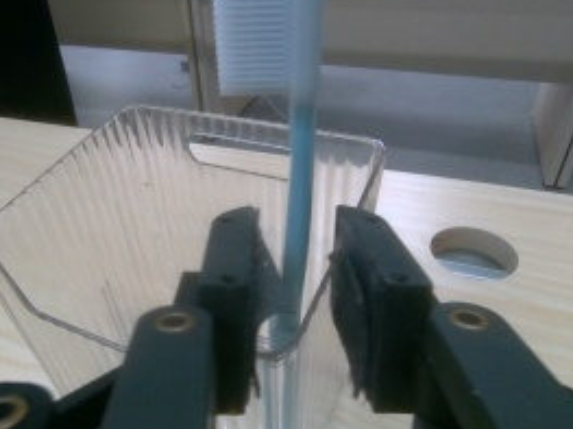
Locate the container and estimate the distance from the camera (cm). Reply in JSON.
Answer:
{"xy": [118, 223], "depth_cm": 19.7}

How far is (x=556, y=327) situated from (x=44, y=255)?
24.1 centimetres

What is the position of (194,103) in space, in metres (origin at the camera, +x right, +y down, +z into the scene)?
(-0.343, -0.415, 1.747)

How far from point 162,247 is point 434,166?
1.576 m

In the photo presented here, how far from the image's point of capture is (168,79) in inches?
94.57

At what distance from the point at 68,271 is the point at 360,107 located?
2006 mm

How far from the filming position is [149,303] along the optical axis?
0.230m

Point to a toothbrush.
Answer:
[297,181]

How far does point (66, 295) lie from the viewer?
17.7cm

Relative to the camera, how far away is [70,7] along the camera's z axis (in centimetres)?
167.5

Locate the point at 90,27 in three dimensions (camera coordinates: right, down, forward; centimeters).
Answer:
(-72.8, -69.6, 169.9)

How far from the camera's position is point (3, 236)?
5.77 inches

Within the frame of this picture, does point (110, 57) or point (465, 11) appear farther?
point (110, 57)

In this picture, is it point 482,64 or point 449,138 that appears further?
point 449,138

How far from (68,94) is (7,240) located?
1348mm

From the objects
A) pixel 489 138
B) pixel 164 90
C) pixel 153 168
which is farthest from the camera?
pixel 164 90

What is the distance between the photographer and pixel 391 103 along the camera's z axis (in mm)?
2112

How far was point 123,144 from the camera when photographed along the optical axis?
0.629 ft

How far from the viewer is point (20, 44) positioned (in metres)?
1.217
